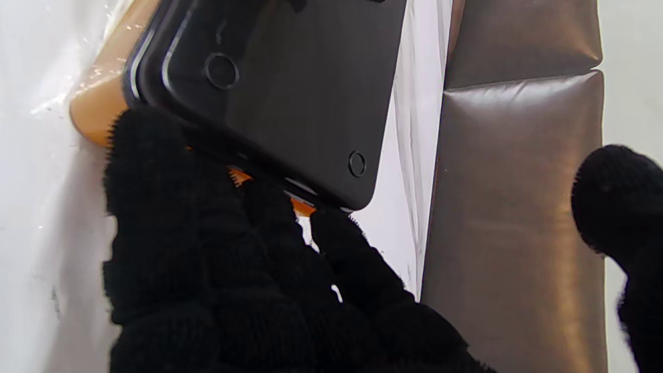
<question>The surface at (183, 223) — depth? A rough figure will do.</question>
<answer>7 cm</answer>
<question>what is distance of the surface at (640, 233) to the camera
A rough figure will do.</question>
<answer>6 cm</answer>
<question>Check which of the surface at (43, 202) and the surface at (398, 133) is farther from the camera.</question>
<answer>the surface at (398, 133)</answer>
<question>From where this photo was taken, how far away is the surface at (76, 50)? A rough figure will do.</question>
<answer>16 cm</answer>
